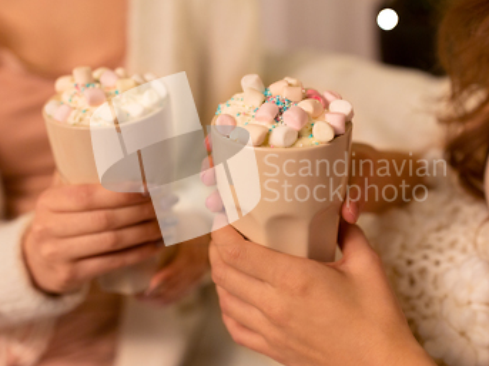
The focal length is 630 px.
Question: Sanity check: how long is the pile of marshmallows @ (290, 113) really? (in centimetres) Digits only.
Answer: 8.7

